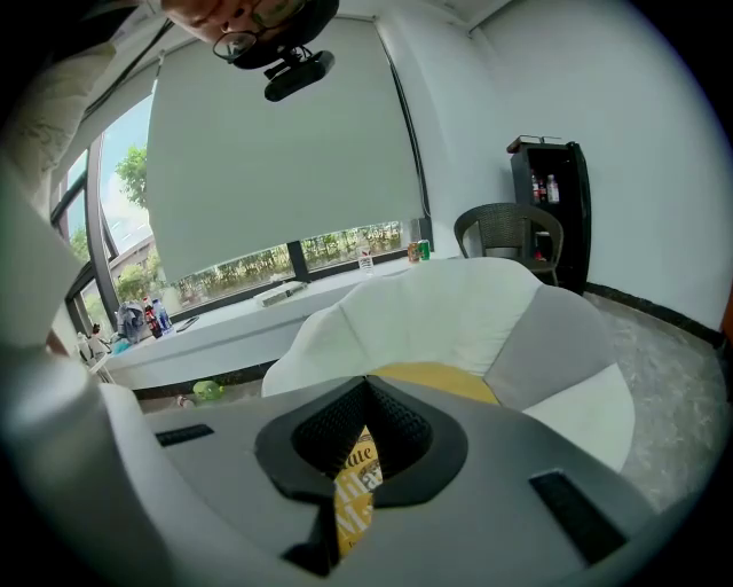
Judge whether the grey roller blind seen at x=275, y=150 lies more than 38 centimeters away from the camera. yes
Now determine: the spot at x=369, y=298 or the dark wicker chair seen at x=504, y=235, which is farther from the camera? the dark wicker chair seen at x=504, y=235
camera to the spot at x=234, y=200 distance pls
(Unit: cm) 71.6 centimeters
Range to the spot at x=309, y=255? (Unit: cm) 107.1 centimeters
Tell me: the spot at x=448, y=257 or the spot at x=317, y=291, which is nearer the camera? the spot at x=317, y=291
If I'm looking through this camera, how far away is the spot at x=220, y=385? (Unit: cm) 74.1 centimeters
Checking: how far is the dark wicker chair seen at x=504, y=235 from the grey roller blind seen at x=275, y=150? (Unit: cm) 135.7 centimeters
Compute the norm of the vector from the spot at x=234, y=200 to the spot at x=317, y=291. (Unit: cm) 68.1 centimeters
